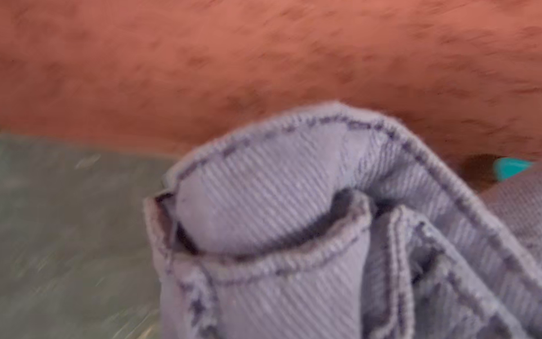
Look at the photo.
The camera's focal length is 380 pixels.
distance camera the spot at column 48, row 38 Approximately 54.9 cm
Looking at this photo, what's the depth of the spot at column 233, row 62? Approximately 55.7 cm
How far does the spot at column 250, row 45 lie from the point of view of this shot? Approximately 53.5 cm
Distance from camera to the spot at column 507, row 59: does it exceed 130 cm? True or false? False
